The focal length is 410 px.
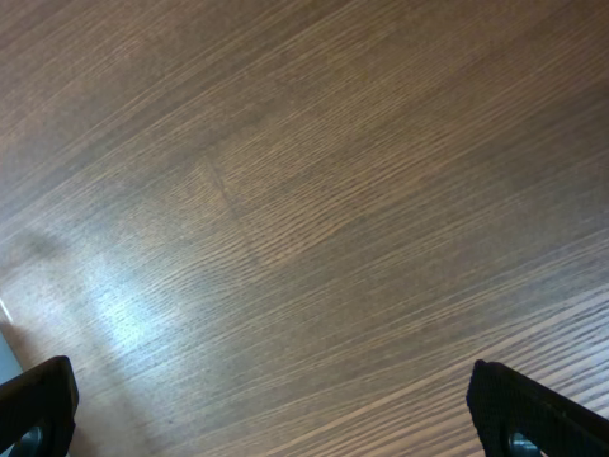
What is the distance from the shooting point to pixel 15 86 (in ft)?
1.12

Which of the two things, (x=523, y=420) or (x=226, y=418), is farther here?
(x=226, y=418)

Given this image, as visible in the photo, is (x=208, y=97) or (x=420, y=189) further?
(x=208, y=97)

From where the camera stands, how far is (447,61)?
29.0 centimetres

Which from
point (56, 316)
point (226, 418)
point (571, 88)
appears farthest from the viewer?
point (56, 316)

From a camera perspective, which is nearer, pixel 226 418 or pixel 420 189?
pixel 420 189

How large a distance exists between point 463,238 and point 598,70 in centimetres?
13.8

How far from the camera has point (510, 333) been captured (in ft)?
0.94

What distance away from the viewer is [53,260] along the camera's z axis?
0.34 meters

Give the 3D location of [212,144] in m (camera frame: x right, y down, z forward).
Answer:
(-0.072, -0.065, 0.316)

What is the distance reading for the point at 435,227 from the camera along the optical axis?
0.962 ft

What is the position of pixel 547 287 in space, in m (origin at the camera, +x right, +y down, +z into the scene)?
(0.163, 0.040, 0.283)

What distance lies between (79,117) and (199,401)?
0.25 meters

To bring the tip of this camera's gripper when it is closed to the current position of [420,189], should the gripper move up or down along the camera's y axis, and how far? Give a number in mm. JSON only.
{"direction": "up", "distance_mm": 62}

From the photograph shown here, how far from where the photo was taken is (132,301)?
32.8 centimetres

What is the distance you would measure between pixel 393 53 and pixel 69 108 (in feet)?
0.87

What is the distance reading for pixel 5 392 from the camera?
6.9 centimetres

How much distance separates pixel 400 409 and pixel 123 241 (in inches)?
9.78

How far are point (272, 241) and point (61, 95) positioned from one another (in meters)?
0.22

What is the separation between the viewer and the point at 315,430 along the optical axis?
1.010ft

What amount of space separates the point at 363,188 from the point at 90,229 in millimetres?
224

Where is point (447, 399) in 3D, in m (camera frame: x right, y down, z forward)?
(0.100, 0.120, 0.293)

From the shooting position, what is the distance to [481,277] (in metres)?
0.29

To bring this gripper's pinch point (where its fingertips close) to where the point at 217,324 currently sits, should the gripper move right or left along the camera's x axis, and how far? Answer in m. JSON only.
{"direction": "left", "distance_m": 0.063}

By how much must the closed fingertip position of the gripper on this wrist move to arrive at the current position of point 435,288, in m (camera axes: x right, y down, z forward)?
(0.097, 0.008, 0.199)

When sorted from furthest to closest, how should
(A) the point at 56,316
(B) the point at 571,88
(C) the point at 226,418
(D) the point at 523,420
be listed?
(A) the point at 56,316 > (C) the point at 226,418 > (B) the point at 571,88 > (D) the point at 523,420

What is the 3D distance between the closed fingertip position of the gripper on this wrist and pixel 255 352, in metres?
0.23
